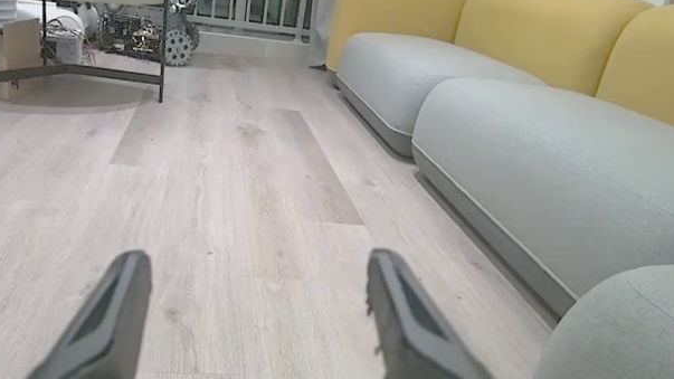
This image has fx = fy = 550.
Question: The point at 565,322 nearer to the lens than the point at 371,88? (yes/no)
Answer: yes

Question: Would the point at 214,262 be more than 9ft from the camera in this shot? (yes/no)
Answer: no

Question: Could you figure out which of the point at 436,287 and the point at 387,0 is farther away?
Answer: the point at 387,0

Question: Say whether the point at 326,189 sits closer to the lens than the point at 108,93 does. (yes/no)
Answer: yes

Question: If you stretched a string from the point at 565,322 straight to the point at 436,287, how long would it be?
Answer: 1.7ft

